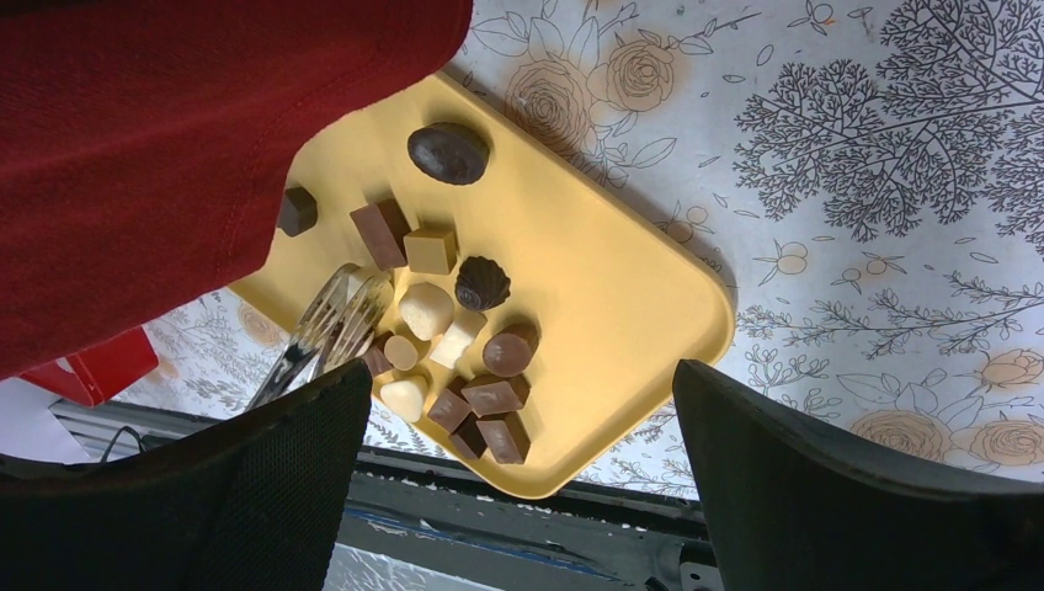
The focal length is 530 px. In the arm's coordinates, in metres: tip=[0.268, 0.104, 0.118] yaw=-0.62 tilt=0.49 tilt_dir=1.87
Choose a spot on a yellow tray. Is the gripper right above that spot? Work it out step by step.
Yellow tray: at (624, 302)
Where the gripper would land: (624, 214)
Offset right in the picture: about 0.004 m
Offset up in the picture: about -0.045 m
Picture right, in the arm's axes = (cos(yaw), sin(yaw)) = (cos(-0.62), sin(-0.62)) = (0.814, -0.581)
Picture up, in the arm's axes = (-sin(yaw), cos(yaw)) = (0.581, 0.814)
Move = offset right * picture right + offset up * picture up = 0.004 * (0.814, -0.581) + (-0.045) * (0.581, 0.814) = (-0.023, -0.039) m
New position = tip + move = (0.268, 0.104) + (-0.023, -0.039) = (0.245, 0.065) m
Length of the move = sqrt((-0.023)^2 + (-0.039)^2) = 0.045 m
Lined up (within 0.02 m)? 0.045 >= 0.02, so no
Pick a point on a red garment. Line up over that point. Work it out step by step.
Red garment: at (168, 97)
Where the gripper would land: (624, 214)
Offset right in the picture: about -0.054 m
Offset up in the picture: about 0.076 m
Picture right, in the arm's axes = (cos(yaw), sin(yaw)) = (cos(-0.62), sin(-0.62)) = (0.814, -0.581)
Picture up, in the arm's axes = (-sin(yaw), cos(yaw)) = (0.581, 0.814)
Move = offset right * picture right + offset up * picture up = -0.054 * (0.814, -0.581) + 0.076 * (0.581, 0.814) = (0.000, 0.093) m
New position = tip + move = (0.268, 0.104) + (0.000, 0.093) = (0.268, 0.197) m
Length of the move = sqrt(0.000^2 + 0.093^2) = 0.093 m
Lined up before the move (within 0.02 m)? 0.093 >= 0.02, so no
